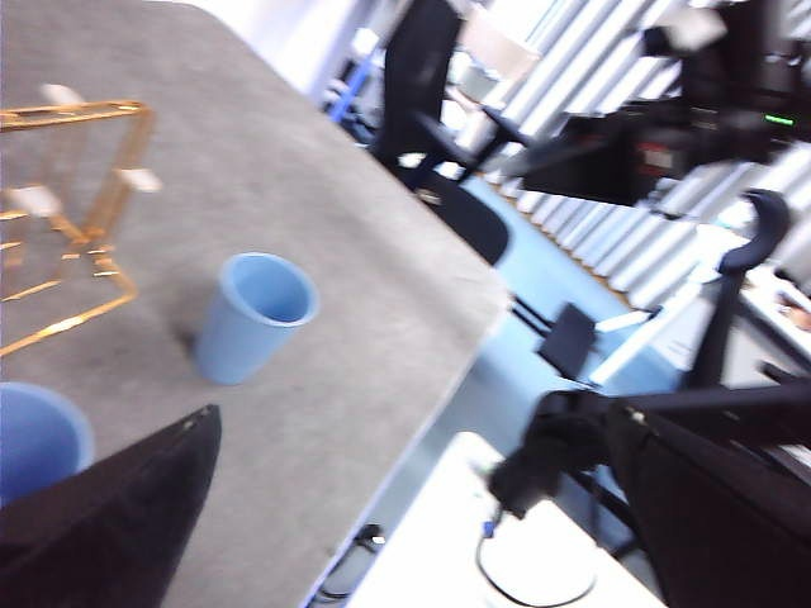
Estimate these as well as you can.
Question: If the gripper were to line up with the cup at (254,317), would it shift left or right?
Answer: Left

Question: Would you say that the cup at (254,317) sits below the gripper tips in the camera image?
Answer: No

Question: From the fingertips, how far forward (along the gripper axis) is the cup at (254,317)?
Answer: 32.3 centimeters

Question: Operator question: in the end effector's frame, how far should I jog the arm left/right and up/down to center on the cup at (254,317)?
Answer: 13.2 centimeters left, 10.3 centimeters down

